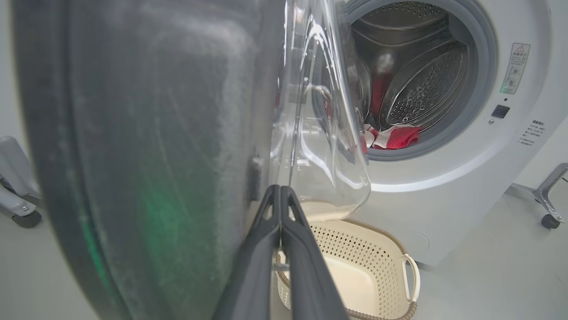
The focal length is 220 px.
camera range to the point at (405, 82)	66 cm
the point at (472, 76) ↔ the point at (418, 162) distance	18 cm
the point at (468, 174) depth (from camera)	41 cm
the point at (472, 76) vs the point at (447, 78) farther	The point at (447, 78)
